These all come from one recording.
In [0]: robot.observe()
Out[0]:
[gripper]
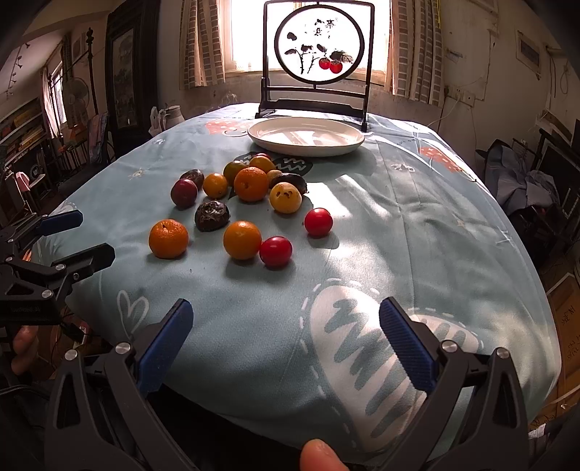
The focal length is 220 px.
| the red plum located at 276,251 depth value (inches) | 7.9 |
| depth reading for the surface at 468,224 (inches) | 10.0 |
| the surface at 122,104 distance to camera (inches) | 47.8 |
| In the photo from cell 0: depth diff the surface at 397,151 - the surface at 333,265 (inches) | 9.2 |
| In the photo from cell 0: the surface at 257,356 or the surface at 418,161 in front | surface at 257,356 |
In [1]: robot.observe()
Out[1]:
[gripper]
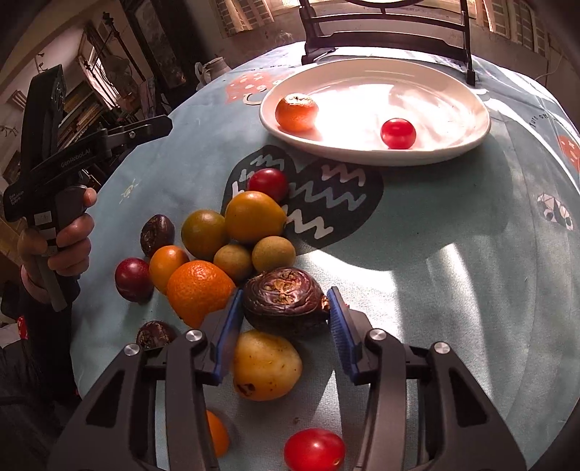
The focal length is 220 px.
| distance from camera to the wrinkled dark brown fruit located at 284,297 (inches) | 4.1 |
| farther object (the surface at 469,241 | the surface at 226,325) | surface at 469,241 |
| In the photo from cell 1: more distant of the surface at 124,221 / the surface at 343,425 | surface at 124,221 |
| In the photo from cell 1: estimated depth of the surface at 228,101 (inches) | 13.2 |
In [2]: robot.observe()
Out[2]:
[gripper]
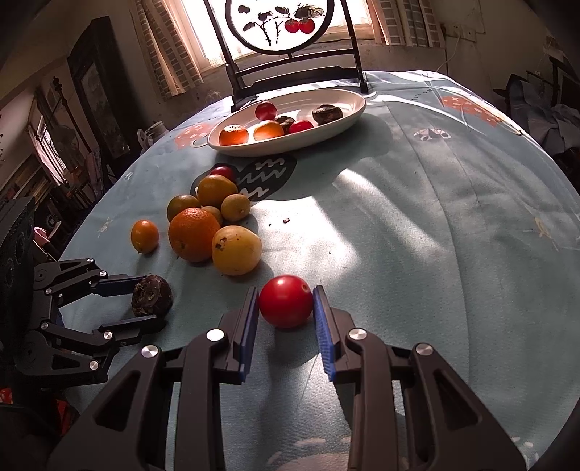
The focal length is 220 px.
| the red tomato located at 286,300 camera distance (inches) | 4.4 |
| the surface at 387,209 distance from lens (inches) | 6.4 |
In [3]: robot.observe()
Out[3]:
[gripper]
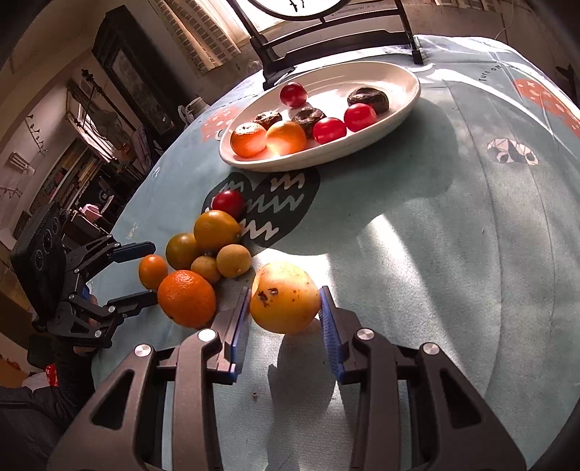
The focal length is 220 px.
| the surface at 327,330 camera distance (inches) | 3.7 |
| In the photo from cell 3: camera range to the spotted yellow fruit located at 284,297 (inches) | 3.9 |
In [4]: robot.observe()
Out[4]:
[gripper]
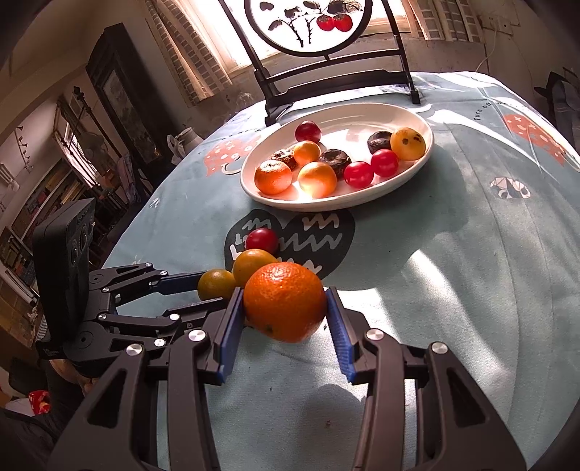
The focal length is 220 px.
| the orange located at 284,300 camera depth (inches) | 3.9 |
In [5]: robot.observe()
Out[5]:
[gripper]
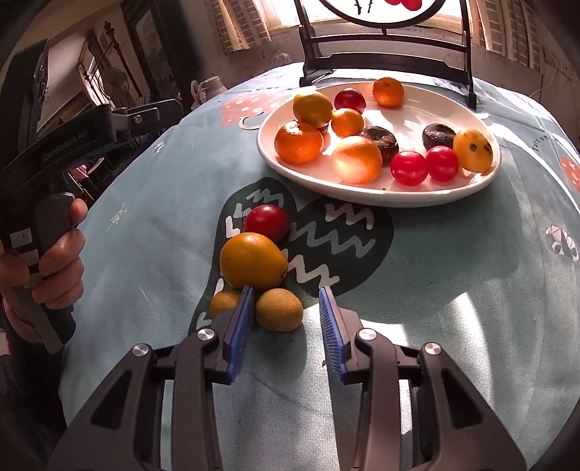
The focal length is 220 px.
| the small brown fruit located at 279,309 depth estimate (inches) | 4.5 |
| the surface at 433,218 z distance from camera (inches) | 5.5 |
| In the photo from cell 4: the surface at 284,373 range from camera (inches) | 5.5 |
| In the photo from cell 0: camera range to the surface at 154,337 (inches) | 2.8 |
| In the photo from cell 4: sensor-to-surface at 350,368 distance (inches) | 2.6 |
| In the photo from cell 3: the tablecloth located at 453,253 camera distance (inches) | 4.0 |
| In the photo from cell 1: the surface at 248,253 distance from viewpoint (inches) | 5.7 |
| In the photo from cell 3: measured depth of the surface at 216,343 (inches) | 2.9 |
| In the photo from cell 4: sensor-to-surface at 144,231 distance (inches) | 15.2 |
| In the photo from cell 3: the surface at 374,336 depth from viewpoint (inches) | 3.0 |
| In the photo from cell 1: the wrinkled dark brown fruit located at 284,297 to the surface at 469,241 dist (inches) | 4.9 |
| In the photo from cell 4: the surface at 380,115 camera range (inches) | 11.5 |
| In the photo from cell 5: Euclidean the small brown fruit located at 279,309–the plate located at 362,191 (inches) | 3.2 |
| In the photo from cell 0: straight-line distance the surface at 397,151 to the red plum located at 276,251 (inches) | 16.1 |
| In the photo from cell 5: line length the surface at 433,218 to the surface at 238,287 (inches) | 5.7 |
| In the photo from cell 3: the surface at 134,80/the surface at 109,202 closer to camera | surface at 134,80 |
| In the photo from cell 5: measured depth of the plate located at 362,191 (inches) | 4.9 |
